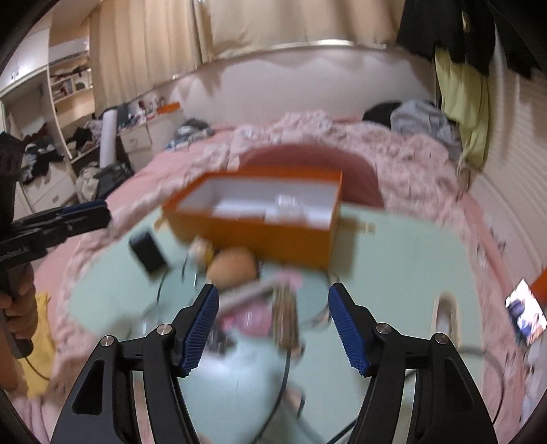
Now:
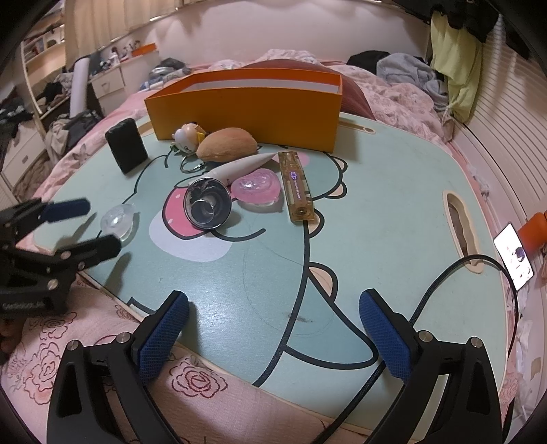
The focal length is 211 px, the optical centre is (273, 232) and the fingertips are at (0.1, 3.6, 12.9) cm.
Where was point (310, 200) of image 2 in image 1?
[295, 334]
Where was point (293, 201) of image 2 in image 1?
[279, 338]
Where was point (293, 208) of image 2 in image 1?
[277, 343]
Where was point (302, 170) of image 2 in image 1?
[293, 300]
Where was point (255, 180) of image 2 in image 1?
[250, 315]
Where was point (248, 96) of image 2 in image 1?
[246, 226]
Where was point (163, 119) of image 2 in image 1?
[179, 229]
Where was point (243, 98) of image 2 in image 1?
[243, 227]
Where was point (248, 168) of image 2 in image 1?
[246, 301]
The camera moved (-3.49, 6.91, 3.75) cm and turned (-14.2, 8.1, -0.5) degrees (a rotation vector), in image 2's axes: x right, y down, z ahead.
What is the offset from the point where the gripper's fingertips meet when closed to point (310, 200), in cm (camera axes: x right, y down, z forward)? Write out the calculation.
In image 1: (295, 334)
Lens distortion: too large to triangulate
Depth ≈ 14.0 cm
Right of the camera ≈ 2.6 cm
Down from the camera ≈ -2.2 cm
From the fingertips = (right, down, depth) - fingertips = (2.6, -2.2, 14.0) - (0.1, 3.6, 12.9) = (2.5, -5.8, 1.1) cm
Would closing now pinch that exact spot? no
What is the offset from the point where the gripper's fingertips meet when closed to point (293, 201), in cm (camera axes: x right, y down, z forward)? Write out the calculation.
In image 1: (279, 338)
Lens distortion: too large to triangulate
Depth ≈ 14.0 cm
Right of the camera = (x - centre x) · depth / focal length = (293 - 273) · 14.0 / 211 = 1.3 cm
Down from the camera = (y - centre y) · depth / focal length = (201 - 232) · 14.0 / 211 = -2.1 cm
From the fingertips = (right, down, depth) - fingertips = (1.3, -2.1, 14.0) - (0.1, 3.6, 12.9) = (1.2, -5.7, 1.1) cm
Would closing now pinch that exact spot? no
